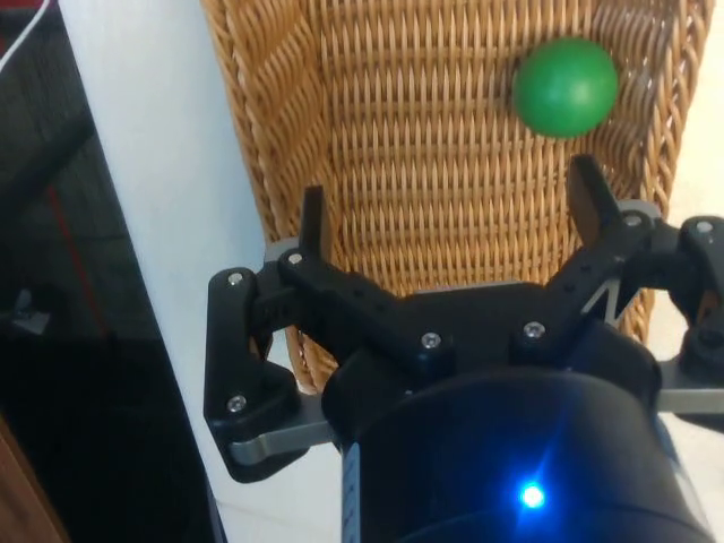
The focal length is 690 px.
Prompt: Grasp planning: width of the green ball at pixel (567, 82), in centimetres? Tell me briefly.
Response: Approximately 4.3 cm.

Prompt: At what distance from the camera does the wicker basket at pixel (376, 101) appear, in centimetres? Tell me briefly.
Response: Close to 33.7 cm.

Prompt: How far into the scene is the green ball at pixel (567, 82), counting from the camera, in centimetres? Tell me briefly.
Response: Looks like 29.1 cm.

